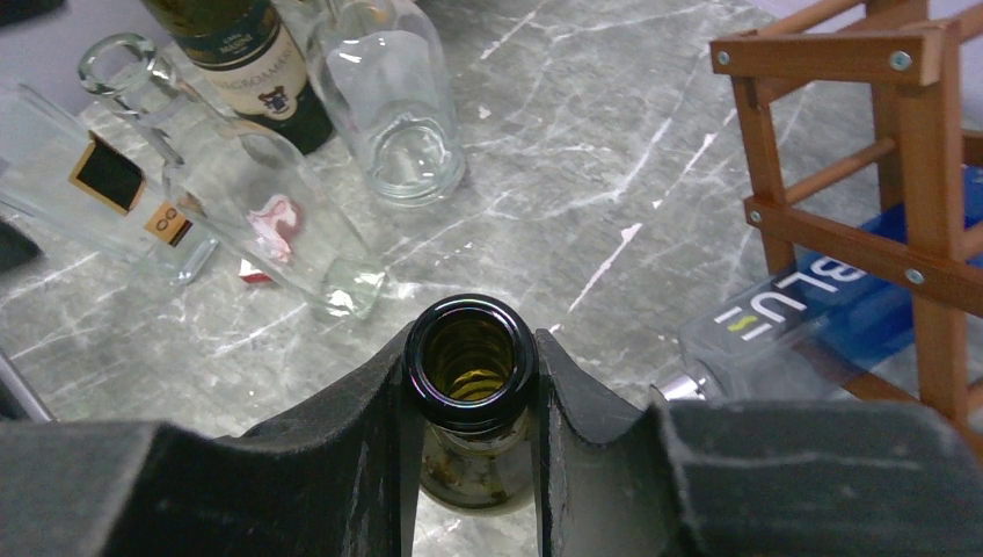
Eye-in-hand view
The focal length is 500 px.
What gripper opening do I need for the bottle located at (468,353)?
Answer:
About 2.6 centimeters.
